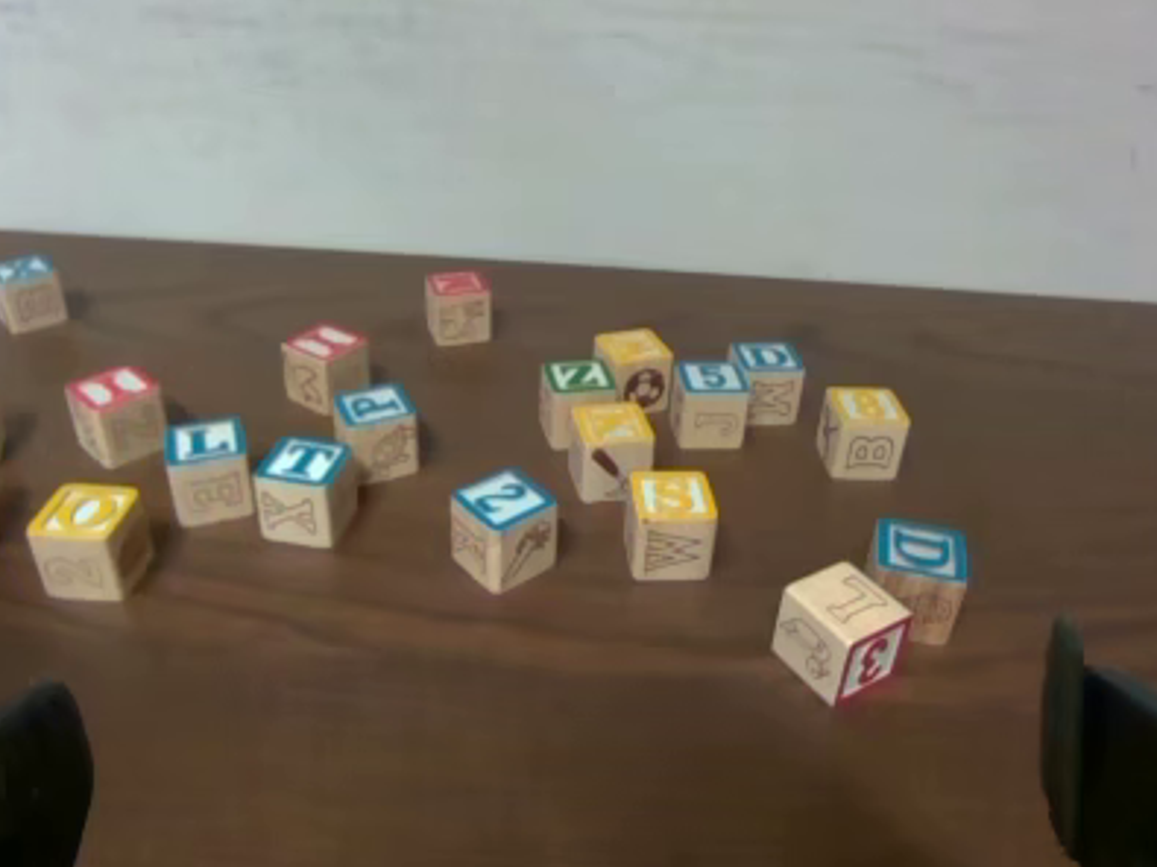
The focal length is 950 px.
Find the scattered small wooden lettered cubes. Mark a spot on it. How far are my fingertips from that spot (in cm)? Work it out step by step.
Where the fingertips would meet: at (557, 770), depth ≈ 9.5 cm
Scattered small wooden lettered cubes: at (669, 519), depth ≈ 34.8 cm
Ahead = object depth − fingertip depth = 34.8 − 9.5 = 25.3 cm
Right of the fingertips ≈ 4.0 cm
Down from the fingertips ≈ 0.1 cm
Straight-line distance = √(ahead² + right² + down²) = √(25.3² + 4.0² + 0.1²) = 25.6 cm
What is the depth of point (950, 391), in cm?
49.4
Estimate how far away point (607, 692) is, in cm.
31.5
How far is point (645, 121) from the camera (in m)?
0.568
